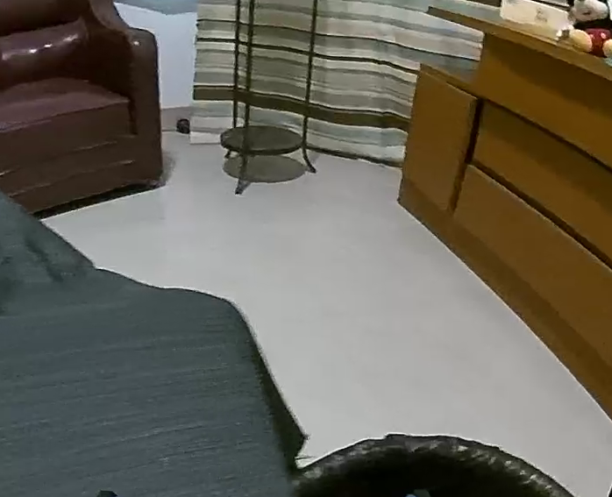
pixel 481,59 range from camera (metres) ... 1.23
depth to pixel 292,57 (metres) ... 1.90
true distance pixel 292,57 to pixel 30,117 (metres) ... 0.93
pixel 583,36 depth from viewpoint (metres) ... 1.05
